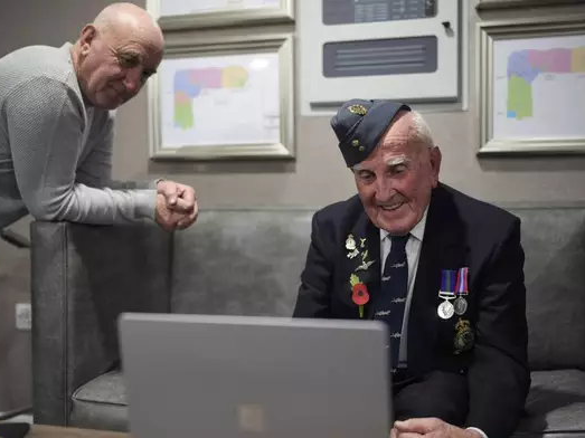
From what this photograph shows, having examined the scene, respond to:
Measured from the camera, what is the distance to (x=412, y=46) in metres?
2.26

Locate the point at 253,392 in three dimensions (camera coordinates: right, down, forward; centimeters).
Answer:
(-5, 21, 83)

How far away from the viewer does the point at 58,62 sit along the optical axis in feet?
5.76

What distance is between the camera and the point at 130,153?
2571 millimetres

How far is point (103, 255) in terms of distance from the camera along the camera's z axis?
1.93 m

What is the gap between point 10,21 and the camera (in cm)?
267

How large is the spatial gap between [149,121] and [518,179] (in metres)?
1.32

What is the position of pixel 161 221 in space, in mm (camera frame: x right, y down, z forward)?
(-365, 8, 1912)

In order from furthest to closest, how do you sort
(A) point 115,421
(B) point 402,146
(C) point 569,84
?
(C) point 569,84, (A) point 115,421, (B) point 402,146

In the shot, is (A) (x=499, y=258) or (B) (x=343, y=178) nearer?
(A) (x=499, y=258)

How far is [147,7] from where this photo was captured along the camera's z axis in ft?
8.22

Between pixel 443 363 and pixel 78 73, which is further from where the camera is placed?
pixel 78 73

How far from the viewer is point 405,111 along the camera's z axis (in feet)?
4.71

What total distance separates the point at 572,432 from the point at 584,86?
116cm

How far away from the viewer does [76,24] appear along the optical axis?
2.58m

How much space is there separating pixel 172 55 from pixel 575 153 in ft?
4.71

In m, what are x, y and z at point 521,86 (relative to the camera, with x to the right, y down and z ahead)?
(0.74, -0.43, 2.17)

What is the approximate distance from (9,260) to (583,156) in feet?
7.02

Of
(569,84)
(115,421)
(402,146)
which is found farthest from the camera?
(569,84)

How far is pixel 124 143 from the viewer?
8.44ft

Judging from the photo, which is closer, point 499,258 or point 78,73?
point 499,258

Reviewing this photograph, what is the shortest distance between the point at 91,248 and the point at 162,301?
44 centimetres

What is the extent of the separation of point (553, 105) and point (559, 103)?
21mm
